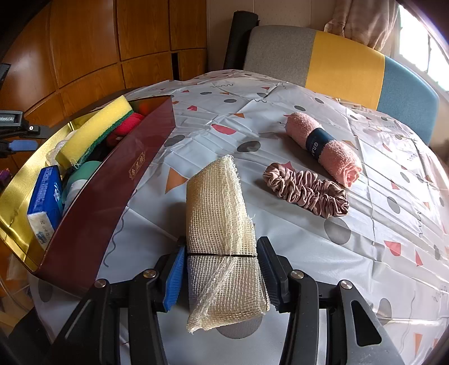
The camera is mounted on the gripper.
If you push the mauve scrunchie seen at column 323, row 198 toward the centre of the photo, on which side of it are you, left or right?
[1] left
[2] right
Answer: [2] right
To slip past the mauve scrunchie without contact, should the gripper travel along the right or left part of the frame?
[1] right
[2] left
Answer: [2] left
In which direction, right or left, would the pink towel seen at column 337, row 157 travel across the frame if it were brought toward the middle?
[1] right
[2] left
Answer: [2] left
